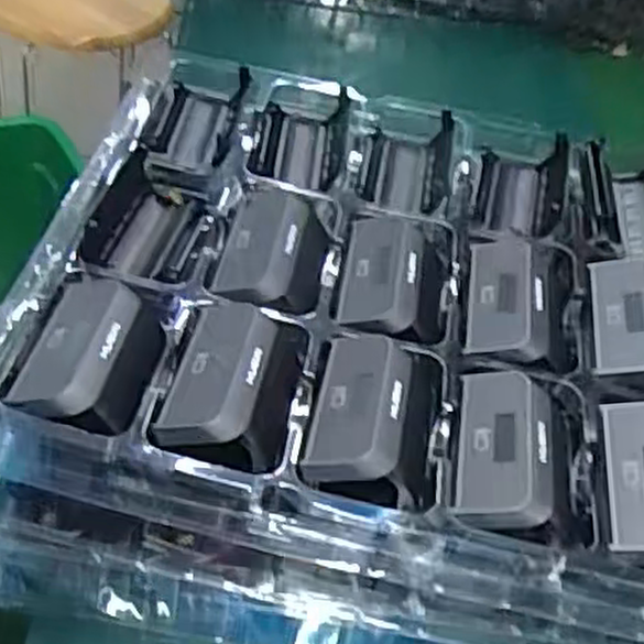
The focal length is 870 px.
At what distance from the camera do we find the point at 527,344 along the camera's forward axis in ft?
1.264

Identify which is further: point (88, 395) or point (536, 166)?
point (536, 166)

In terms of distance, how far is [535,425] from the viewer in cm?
34.9

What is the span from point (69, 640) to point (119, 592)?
31 millimetres

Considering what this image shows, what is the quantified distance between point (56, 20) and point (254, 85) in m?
1.007

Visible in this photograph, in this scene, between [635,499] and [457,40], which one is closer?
[635,499]

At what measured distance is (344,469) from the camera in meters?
0.322

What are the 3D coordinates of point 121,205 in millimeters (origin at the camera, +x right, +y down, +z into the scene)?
(-100, -58, 430)

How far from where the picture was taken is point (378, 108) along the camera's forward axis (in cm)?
52.4

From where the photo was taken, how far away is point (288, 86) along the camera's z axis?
525mm

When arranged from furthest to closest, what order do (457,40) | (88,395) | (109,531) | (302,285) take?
(457,40) → (302,285) → (109,531) → (88,395)

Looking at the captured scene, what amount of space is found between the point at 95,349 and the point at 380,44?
0.627m

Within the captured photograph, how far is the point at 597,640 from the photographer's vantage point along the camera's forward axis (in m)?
0.341

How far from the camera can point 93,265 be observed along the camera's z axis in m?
0.387

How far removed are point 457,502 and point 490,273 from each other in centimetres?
13.7

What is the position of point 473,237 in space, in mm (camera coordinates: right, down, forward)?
(77, -42, 457)

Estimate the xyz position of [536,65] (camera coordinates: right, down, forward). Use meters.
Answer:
(0.209, -0.251, 0.905)

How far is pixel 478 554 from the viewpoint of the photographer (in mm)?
334

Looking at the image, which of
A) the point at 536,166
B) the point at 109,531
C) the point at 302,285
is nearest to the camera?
the point at 109,531

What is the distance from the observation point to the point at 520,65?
0.906 meters

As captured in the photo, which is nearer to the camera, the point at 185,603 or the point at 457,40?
the point at 185,603

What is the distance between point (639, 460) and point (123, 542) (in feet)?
0.693

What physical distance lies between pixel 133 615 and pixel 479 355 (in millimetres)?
188
